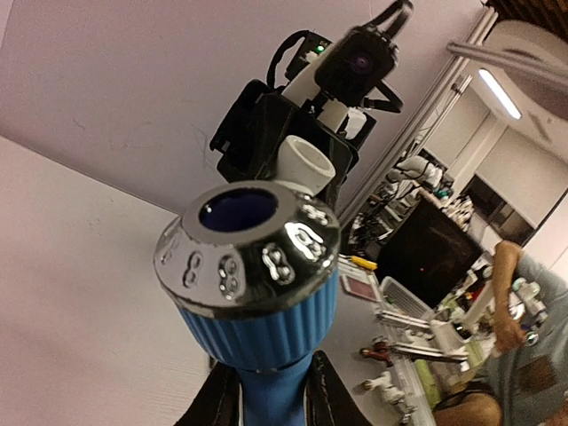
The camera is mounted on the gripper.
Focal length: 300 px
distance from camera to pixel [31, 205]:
19.7in.
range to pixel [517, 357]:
26.8in.
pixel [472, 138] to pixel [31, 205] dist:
232.4in.
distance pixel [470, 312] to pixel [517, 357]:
9.5in.
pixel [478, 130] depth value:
177.5in.
